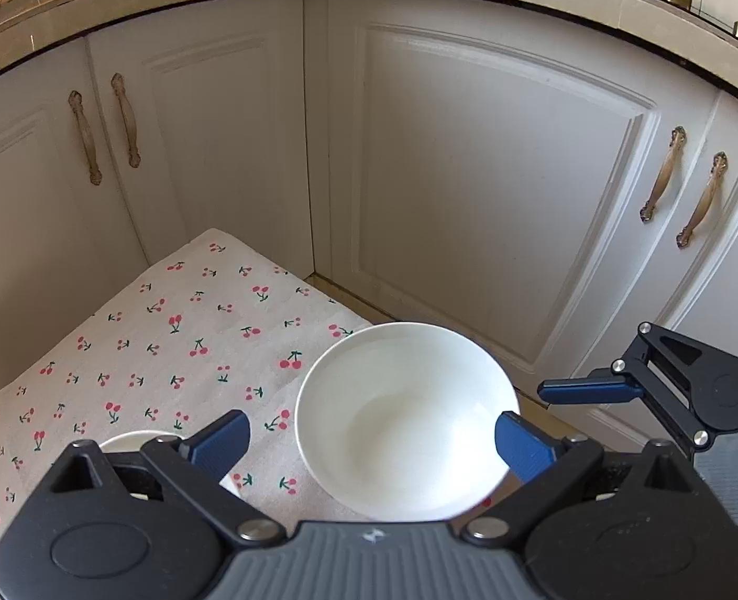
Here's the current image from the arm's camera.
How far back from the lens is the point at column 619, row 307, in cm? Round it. 50 cm
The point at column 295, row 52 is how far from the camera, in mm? 583 mm
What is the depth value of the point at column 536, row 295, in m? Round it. 0.61 m
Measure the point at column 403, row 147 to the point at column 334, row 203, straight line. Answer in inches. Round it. 9 in
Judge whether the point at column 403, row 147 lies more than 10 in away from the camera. yes
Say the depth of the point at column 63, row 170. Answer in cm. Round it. 37 cm
